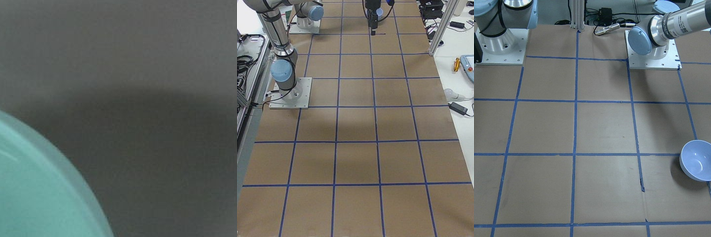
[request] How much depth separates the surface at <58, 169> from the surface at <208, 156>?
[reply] 0.060 metres.
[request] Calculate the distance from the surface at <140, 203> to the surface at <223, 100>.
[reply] 0.067 metres.
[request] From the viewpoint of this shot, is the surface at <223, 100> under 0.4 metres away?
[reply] Yes.
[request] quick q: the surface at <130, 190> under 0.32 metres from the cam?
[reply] Yes.
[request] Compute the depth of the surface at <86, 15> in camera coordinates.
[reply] 0.215 metres.
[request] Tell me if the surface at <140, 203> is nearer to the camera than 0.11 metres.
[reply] No.
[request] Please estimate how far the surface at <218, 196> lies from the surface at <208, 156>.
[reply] 0.021 metres.
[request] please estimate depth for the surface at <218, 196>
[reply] 0.228 metres.
